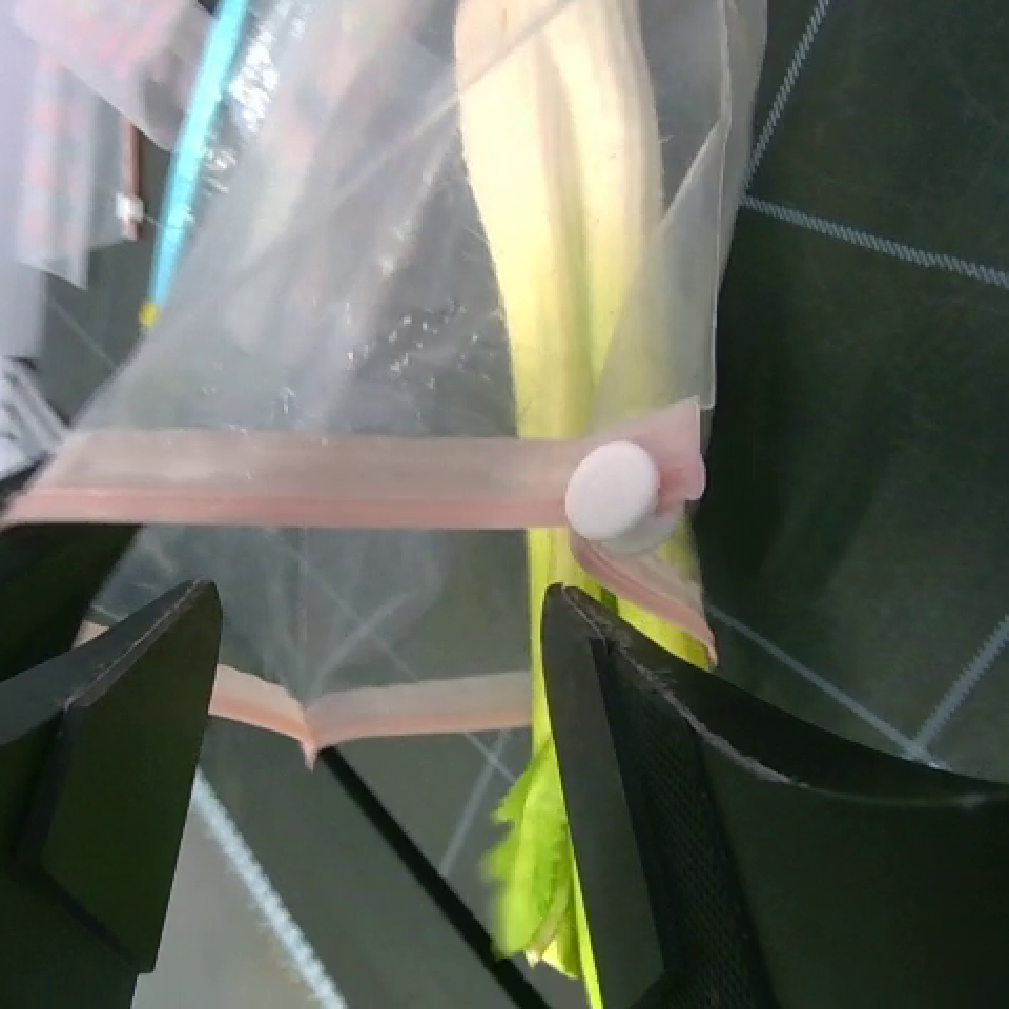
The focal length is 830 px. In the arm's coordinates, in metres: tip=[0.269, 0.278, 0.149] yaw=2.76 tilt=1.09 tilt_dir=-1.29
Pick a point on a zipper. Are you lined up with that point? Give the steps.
Zipper: at (349, 480)
Going straight down, the gripper lands at: (739, 538)
Error right in the image ≈ 0.009 m, after correcting for the viewing angle (in raw pixels, the point is left of the landing spot)
Error up in the image ≈ 0.023 m
Image right, in the arm's axes = (cos(yaw), sin(yaw)) = (cos(2.76), sin(2.76)) = (-0.928, 0.372)
Image up, in the arm's axes = (-sin(yaw), cos(yaw)) = (-0.372, -0.928)
Move = error right × image right + error up × image up = 0.009 × (-0.928, 0.372) + 0.023 × (-0.372, -0.928) = (-0.017, -0.018) m
Target = tip + move = (0.269, 0.278) + (-0.017, -0.018) = (0.252, 0.260) m
Length of the move = √((-0.017)² + (-0.018)²) = 0.025 m
Lined up (within 0.02 m)? 0.025 ≥ 0.02, so no
